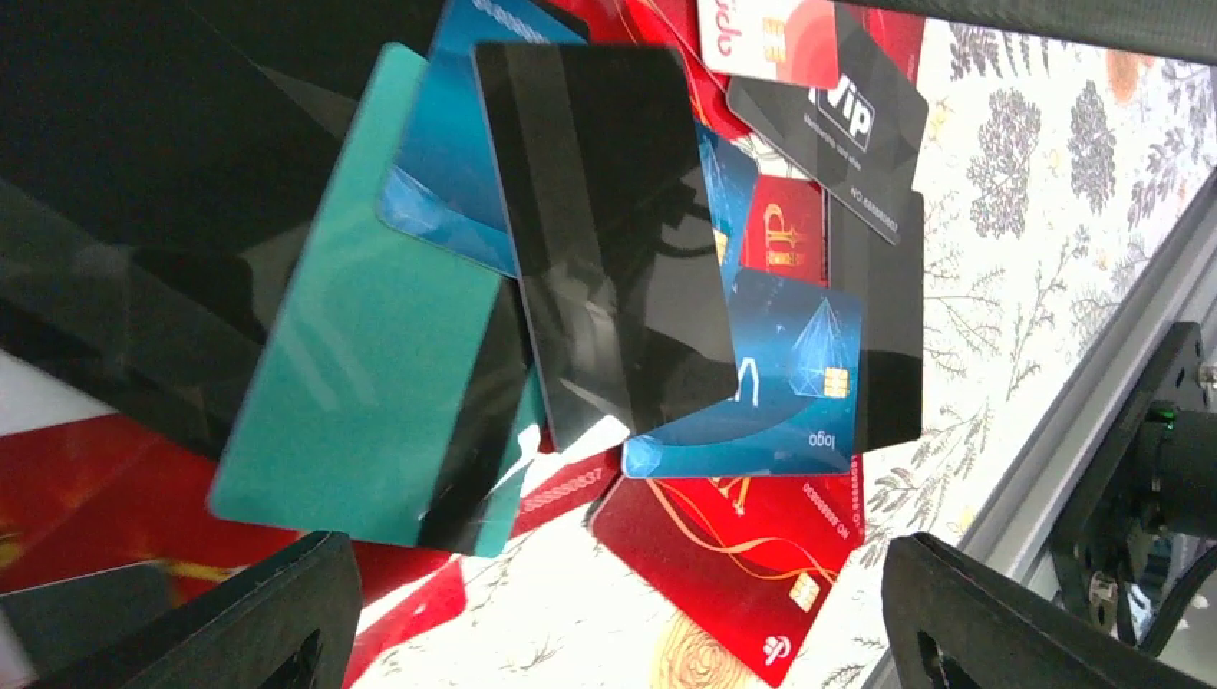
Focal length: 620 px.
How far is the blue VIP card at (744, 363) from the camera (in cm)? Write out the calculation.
Actual size ~ 5.3 cm
Endpoints: (737, 474), (750, 270)
Apparent size = sqrt((750 - 737)**2 + (474 - 270)**2) = 204 px
Depth = focal length * actual size / apparent size = 620 * 5.3 / 204 = 16.1 cm
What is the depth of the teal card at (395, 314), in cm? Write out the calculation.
Actual size ~ 4.6 cm
Endpoints: (294, 275), (530, 366)
Apparent size = sqrt((530 - 294)**2 + (366 - 275)**2) = 253 px
Depth = focal length * actual size / apparent size = 620 * 4.6 / 253 = 11.3 cm
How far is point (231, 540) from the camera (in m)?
0.10
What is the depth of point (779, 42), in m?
0.17
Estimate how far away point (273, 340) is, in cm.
10.1
